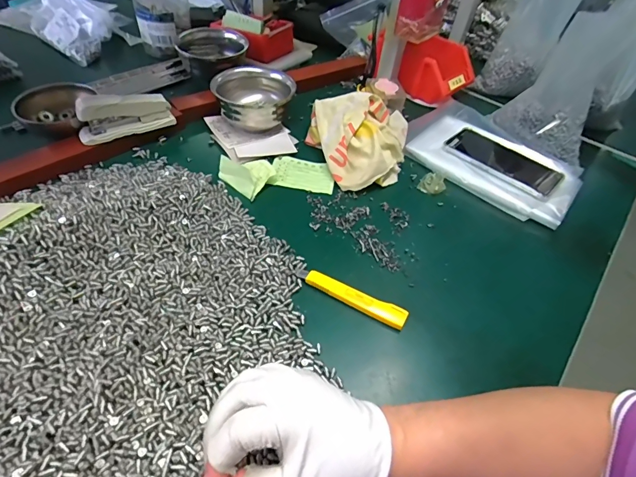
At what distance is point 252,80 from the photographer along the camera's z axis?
23.35 inches

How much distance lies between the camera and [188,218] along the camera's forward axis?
45.6cm

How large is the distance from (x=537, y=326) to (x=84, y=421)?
1.453ft

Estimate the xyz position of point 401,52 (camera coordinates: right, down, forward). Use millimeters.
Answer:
(145, -321, 659)

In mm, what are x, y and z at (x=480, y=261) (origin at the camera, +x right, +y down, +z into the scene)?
(198, 29, 466)

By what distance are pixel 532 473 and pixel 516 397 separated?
0.053 metres

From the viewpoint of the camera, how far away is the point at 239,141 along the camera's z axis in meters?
0.584

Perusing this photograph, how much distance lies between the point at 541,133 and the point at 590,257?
0.205m

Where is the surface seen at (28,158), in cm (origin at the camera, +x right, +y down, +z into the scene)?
(-39.7, -11.0, 52.4)

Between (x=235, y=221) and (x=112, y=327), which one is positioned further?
(x=235, y=221)

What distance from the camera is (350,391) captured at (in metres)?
0.345

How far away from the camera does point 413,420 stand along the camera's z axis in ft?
0.890

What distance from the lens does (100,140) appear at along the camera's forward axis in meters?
0.516

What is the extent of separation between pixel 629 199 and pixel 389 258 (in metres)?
0.402

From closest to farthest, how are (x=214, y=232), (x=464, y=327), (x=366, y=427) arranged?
1. (x=366, y=427)
2. (x=464, y=327)
3. (x=214, y=232)

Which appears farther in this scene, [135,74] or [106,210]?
[135,74]

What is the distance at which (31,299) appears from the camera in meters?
0.369

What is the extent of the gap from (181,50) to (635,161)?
0.803m

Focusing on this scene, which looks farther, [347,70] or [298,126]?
[347,70]

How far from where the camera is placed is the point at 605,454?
0.277 m

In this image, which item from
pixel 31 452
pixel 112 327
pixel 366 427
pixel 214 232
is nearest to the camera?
pixel 366 427

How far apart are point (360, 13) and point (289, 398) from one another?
2.319ft

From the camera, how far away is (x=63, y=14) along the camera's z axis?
0.731 meters
